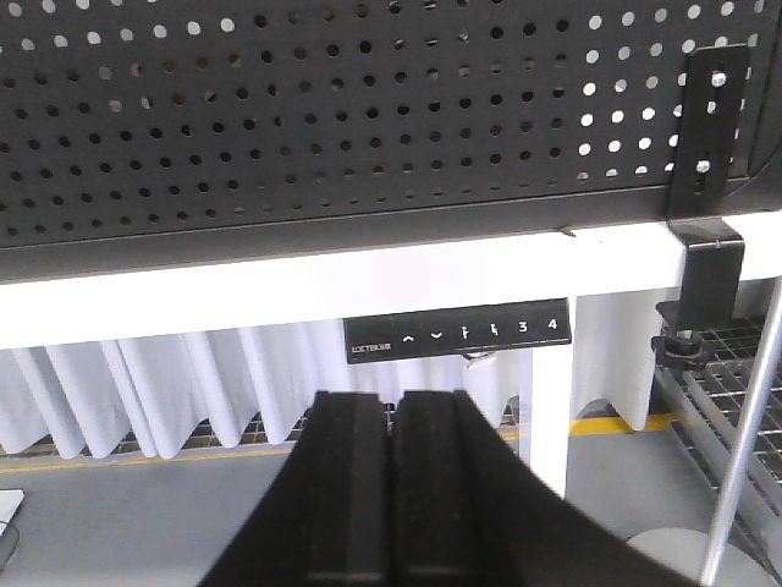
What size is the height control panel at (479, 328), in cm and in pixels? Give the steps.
Physical span ~ 12.8 cm
Endpoints: (344, 341), (568, 320)
Span in pixels = sqrt((568 - 344)**2 + (341 - 320)**2) = 225 px
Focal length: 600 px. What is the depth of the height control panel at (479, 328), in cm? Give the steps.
Distance = focal length * physical span / span in pixels = 600 * 12.8 / 225 = 34.1 cm
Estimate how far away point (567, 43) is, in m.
0.299
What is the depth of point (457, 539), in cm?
7.4
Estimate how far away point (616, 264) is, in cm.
33.6
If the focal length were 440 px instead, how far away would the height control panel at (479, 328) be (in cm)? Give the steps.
Distance = focal length * physical span / span in pixels = 440 * 12.8 / 225 = 25.0 cm
